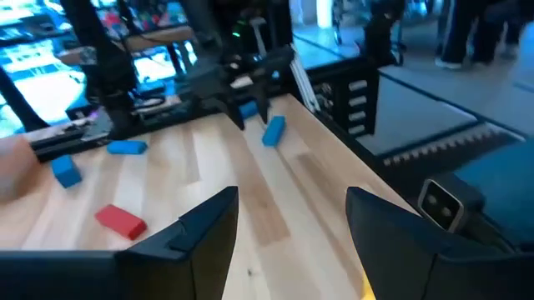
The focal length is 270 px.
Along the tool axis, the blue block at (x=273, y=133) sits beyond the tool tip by 0.355 meters.
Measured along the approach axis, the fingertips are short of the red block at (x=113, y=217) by 0.205 meters.
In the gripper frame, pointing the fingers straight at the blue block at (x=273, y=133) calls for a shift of 0.005 meters to the left and 0.074 meters down.
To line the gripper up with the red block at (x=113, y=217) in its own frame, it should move 0.215 meters to the left and 0.144 meters down.
